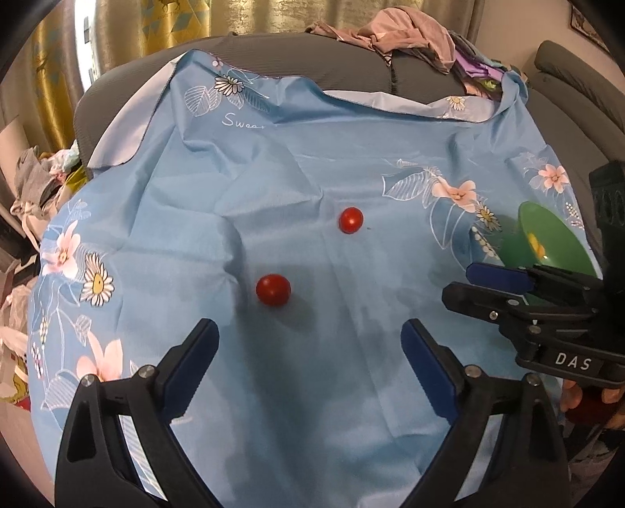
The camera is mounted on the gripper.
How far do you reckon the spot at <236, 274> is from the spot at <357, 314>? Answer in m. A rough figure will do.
0.11 m
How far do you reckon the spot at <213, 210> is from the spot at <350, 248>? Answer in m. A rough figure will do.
0.15 m
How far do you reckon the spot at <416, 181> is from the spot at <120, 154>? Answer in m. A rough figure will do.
0.53 m
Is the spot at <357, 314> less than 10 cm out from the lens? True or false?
false
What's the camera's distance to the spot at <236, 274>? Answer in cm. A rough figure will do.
20 cm
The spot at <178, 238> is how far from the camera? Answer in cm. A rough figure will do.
21 cm
